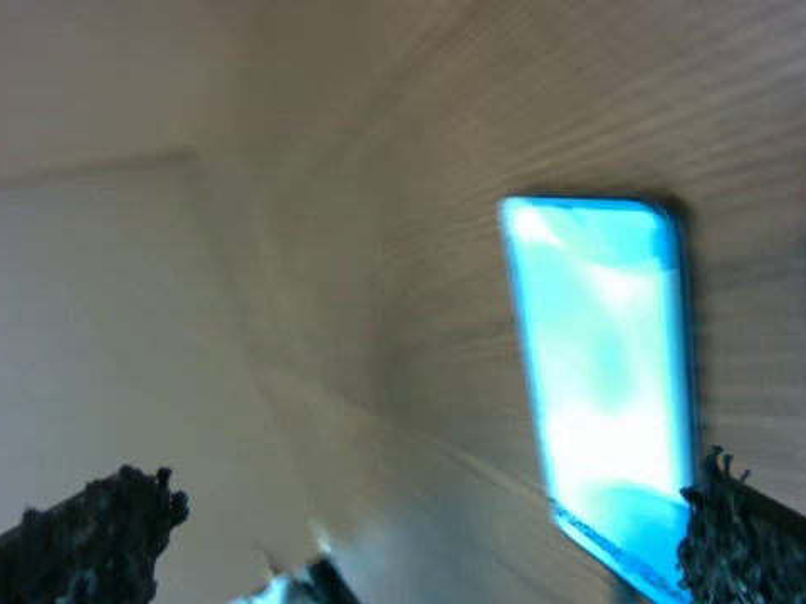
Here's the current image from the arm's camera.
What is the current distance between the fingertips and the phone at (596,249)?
About 92 millimeters
